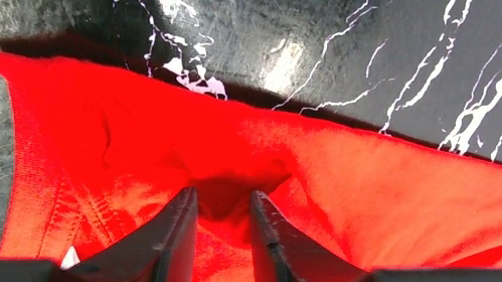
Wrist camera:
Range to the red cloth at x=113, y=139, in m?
0.133 metres
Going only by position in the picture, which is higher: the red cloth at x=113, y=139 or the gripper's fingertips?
The red cloth at x=113, y=139
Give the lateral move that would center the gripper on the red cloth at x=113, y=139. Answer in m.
Left 0.037 metres
